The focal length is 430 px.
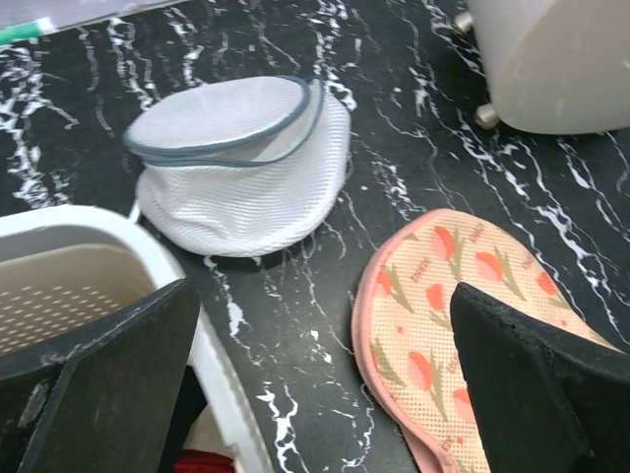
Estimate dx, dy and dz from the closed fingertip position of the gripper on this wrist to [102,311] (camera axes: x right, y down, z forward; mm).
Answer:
(-119, 21, 86)

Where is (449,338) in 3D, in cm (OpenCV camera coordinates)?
(10.6, 8.0, 33.1)

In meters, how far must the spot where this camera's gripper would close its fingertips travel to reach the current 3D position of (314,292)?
0.220

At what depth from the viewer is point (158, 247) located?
0.173 metres

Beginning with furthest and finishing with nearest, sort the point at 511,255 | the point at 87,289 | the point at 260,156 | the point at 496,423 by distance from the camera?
the point at 511,255
the point at 260,156
the point at 87,289
the point at 496,423

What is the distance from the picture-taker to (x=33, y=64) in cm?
43.4

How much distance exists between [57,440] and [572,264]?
0.427 metres

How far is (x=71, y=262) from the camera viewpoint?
191 mm

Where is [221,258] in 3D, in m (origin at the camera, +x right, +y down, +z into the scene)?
(-0.080, 0.019, 0.373)

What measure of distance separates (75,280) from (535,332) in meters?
0.196

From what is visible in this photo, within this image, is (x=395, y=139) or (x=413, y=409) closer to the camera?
(x=413, y=409)

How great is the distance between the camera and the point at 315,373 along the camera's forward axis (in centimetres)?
34.3

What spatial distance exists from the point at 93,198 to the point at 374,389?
29.4cm

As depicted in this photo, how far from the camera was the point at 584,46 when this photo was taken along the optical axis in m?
0.308

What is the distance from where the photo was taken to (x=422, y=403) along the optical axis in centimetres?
30.9

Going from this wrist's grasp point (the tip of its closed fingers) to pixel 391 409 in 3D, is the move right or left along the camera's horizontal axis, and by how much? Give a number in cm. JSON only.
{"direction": "right", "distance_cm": 5.3}

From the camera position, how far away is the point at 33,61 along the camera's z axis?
0.436m

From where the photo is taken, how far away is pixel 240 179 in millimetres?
336

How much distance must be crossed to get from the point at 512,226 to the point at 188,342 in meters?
0.351

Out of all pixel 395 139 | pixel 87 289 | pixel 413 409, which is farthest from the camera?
pixel 395 139

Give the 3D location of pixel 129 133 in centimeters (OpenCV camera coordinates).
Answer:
(-15.1, -8.4, 35.1)

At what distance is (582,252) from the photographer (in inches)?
15.54

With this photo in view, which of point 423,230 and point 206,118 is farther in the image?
point 206,118

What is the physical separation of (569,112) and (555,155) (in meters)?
0.056

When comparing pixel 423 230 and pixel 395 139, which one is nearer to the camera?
pixel 423 230

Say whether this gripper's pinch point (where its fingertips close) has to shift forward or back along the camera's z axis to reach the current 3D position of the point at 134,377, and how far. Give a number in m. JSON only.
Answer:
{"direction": "back", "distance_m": 0.046}

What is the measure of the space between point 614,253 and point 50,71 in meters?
0.584
